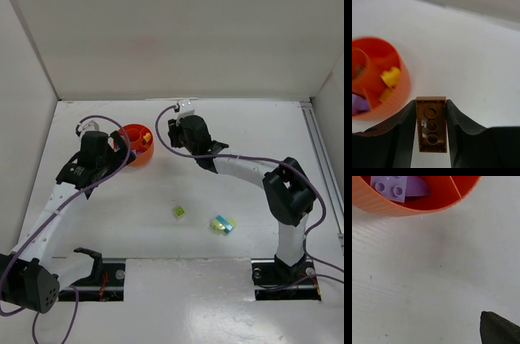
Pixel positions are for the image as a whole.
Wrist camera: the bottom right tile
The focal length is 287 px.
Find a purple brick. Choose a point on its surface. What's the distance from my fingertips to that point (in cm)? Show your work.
Where the fingertips would meet: pixel (393, 318), depth: about 14.9 cm
Purple brick: pixel (390, 179), depth: about 23.9 cm
Forward = object depth - fingertip depth = 23.9 - 14.9 = 9.0 cm
Right of the fingertips: about -0.6 cm
Down from the fingertips: about -10.6 cm
Distance = sqrt(forward^2 + right^2 + down^2) = sqrt(9.0^2 + (-0.6)^2 + (-10.6)^2) = 13.9 cm
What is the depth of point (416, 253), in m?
0.349
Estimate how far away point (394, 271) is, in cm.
33.9
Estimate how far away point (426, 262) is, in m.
0.357
